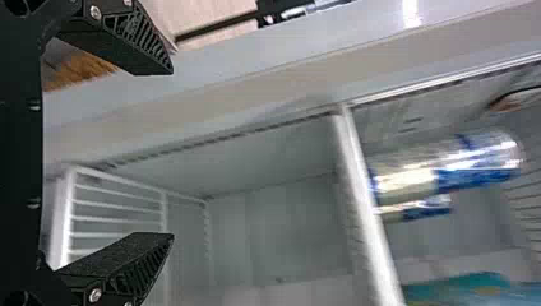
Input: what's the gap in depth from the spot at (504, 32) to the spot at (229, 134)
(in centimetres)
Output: 8.8 centimeters
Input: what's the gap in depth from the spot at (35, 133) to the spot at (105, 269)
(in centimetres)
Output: 3.6 centimeters
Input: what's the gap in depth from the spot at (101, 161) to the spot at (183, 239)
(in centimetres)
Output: 18.4 centimeters
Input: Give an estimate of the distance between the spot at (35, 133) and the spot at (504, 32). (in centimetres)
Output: 28.9 centimeters
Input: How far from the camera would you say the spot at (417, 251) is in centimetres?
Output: 49.9 centimeters
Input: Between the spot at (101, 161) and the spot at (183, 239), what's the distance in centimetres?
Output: 23.6 centimeters
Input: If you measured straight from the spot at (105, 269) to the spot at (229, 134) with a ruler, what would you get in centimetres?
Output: 19.6 centimeters
